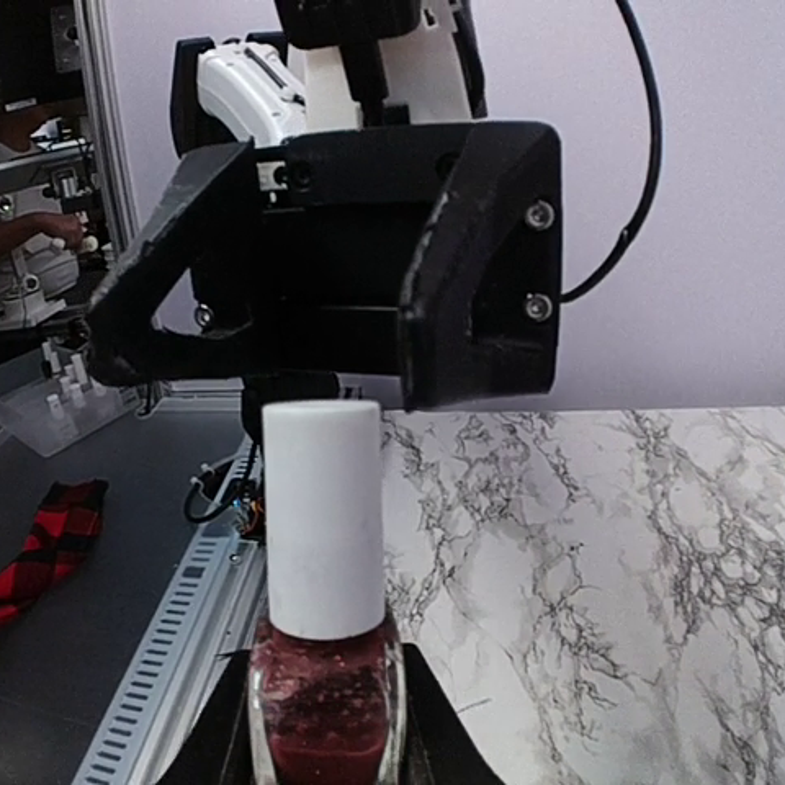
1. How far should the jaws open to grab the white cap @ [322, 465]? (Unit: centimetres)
Approx. 1.5 centimetres.
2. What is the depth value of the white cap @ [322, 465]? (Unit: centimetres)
Approx. 6.7 centimetres.
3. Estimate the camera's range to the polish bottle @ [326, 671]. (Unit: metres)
Approx. 0.065 metres.
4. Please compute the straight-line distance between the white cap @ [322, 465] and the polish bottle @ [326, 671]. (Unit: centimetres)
Approx. 2.7 centimetres.
